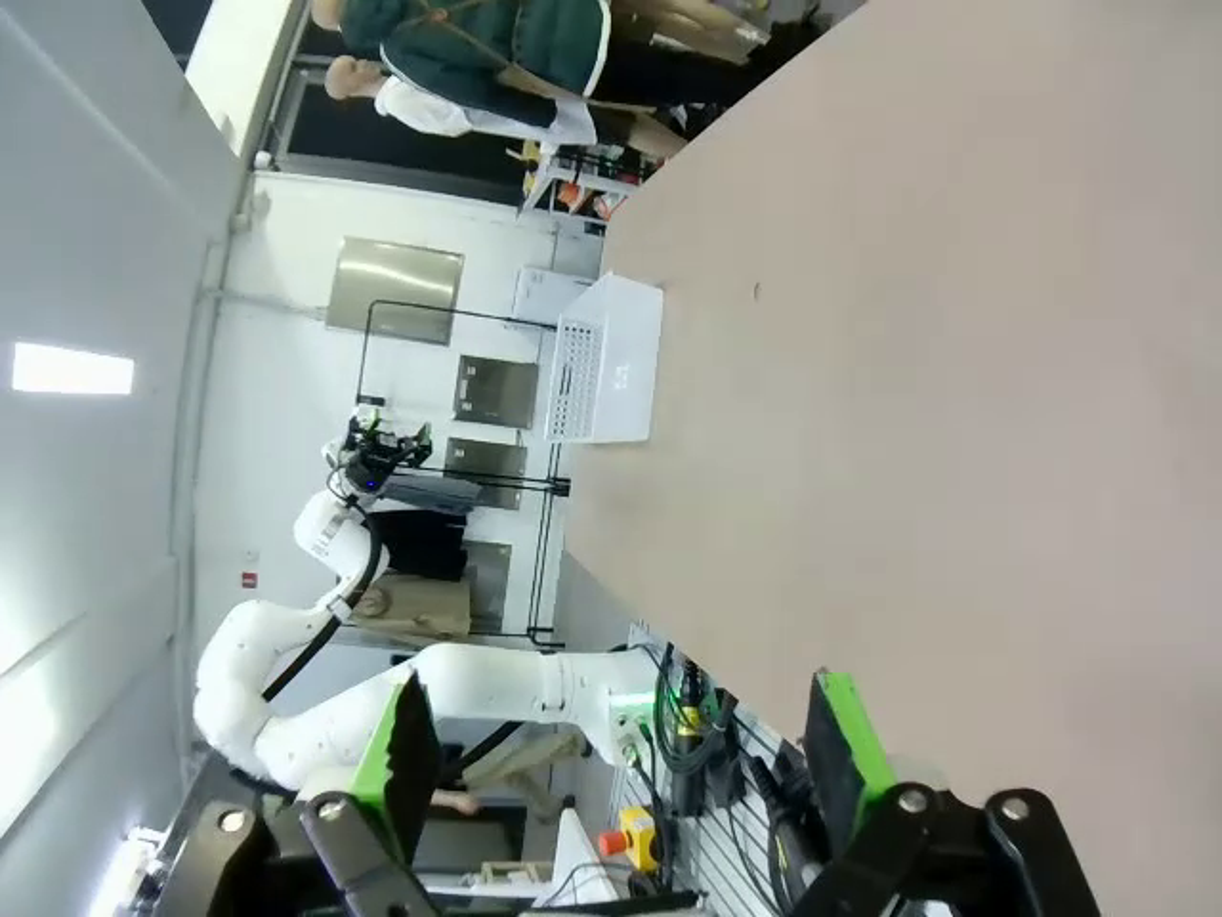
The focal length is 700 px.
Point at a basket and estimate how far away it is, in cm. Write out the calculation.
Location: (608, 360)
Endpoints: (596, 441), (614, 276)
Span in the image = sqrt((614 - 596)^2 + (441 - 276)^2) = 166 px
Physical span ≈ 19.9 cm
Depth = focal length * physical span / span in the image = 700 * 19.9 / 166 = 83.9 cm
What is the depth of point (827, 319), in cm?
50.0
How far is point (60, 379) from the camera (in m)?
2.055
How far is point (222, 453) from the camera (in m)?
3.648
